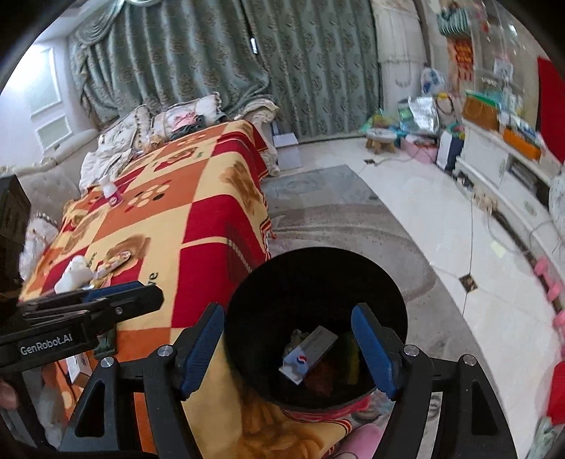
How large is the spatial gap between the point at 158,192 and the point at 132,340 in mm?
414

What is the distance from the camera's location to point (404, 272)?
0.767 m

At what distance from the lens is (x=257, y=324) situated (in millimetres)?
294

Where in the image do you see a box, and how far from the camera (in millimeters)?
(307, 349), 363 millimeters

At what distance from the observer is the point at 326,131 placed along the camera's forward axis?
1.954 metres

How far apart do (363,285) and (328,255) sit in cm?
6.2

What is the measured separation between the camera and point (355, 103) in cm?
176.6

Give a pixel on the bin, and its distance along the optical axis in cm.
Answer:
(317, 268), 29.8 cm

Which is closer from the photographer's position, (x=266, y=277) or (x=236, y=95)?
(x=266, y=277)

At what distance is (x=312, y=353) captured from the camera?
1.169ft

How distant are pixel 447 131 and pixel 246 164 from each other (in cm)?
158.4

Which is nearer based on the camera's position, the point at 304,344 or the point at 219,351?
the point at 219,351

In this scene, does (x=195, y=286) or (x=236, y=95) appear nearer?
(x=195, y=286)

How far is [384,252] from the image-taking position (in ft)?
2.804

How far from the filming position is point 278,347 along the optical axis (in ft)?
1.169

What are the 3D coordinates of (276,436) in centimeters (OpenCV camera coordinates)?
(-0.9, 22.9, 19.6)

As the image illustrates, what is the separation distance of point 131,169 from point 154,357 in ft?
3.578

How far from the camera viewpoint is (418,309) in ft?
2.141

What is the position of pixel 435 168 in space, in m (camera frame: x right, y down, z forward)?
(1.165, -0.637, 1.294)
